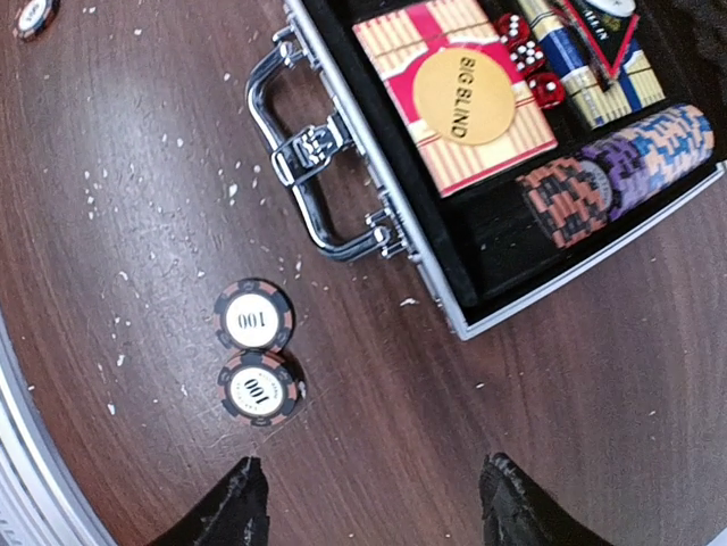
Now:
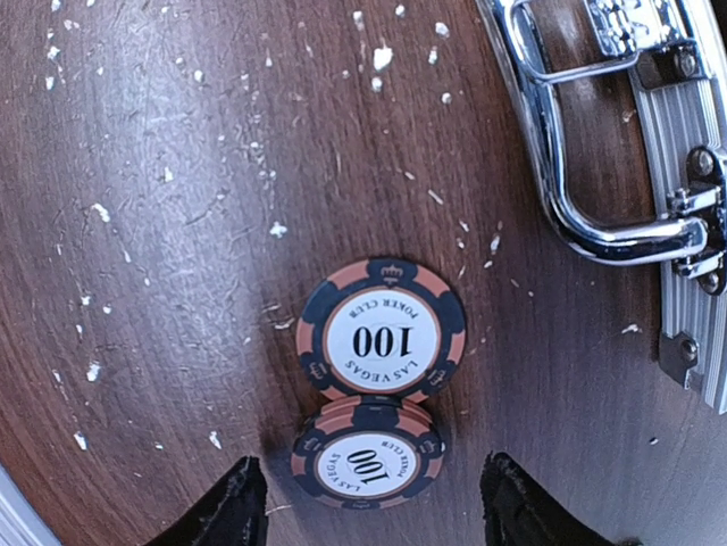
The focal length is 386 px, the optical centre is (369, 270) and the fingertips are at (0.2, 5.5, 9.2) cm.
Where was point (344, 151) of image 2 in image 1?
[223, 235]
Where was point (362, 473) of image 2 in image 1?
[255, 396]
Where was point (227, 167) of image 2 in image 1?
[177, 249]
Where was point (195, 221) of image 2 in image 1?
[166, 275]
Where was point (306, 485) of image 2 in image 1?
[228, 407]
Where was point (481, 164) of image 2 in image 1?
[284, 229]
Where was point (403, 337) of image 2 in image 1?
[260, 316]
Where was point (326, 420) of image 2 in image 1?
[229, 362]
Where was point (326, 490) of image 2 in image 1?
[239, 411]
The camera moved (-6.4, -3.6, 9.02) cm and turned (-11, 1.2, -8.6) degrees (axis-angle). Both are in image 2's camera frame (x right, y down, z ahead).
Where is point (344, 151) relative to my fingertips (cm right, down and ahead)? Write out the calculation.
In image 1: (223, 235)
Lens distortion: too large to triangulate
Depth ~ 8.0 cm
Right of the camera = (x - centre x) * depth / focal length = (344 - 369) * 8.0 / 386 = -0.5 cm
Down from the camera = (y - centre y) * depth / focal length = (151 - 270) * 8.0 / 386 = -2.5 cm
Offset = (right, down, depth) - fingertips = (-0.5, -2.5, 8.0) - (0.2, 5.5, 9.2) = (-0.7, -8.0, -1.2) cm
Would closing now pinch that exact spot? no
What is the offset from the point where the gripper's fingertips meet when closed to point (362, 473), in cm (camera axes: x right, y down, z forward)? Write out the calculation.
In image 1: (255, 396)
Lens distortion: noticeable, but triangulation still works here
Corrected for the turn = (255, 396) rotated by (11, -1.2, 8.6) degrees = (239, 301)
Disparity in y = 301 - 473 = -172 px
Pixels from centre = 301 - 270 = 31 px
Depth = (focal length * move down - pixels from centre * move ahead) / disparity = (386 * (-3.6) - 31 * 9.02) / (-172) = (-1389.6 - 279.62) / (-172) = -1669.22 / (-172) = 9.7 cm
Right of the camera ~ -0.2 cm
Down from the camera ~ 5.6 cm
Offset = (right, down, depth) - fingertips = (-0.2, 5.6, 9.7) - (0.2, 5.5, 9.2) = (-0.4, 0.1, 0.5) cm
Would closing now pinch that exact spot? yes
